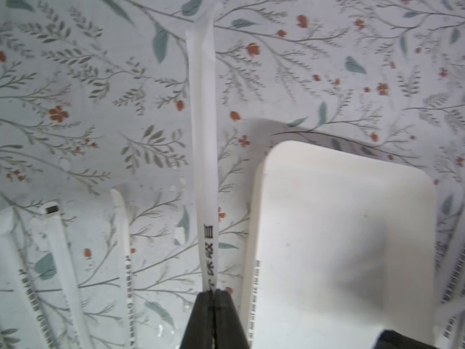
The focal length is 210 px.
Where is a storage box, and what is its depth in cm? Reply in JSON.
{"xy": [338, 226], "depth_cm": 21.7}
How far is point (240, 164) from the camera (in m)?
0.21
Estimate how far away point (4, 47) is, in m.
0.17
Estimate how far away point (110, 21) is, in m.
0.20
